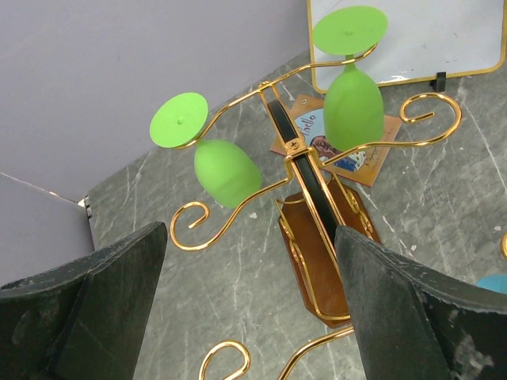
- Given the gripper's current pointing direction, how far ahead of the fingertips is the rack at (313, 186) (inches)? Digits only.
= 2.8
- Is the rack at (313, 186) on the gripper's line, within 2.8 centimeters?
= Nope.
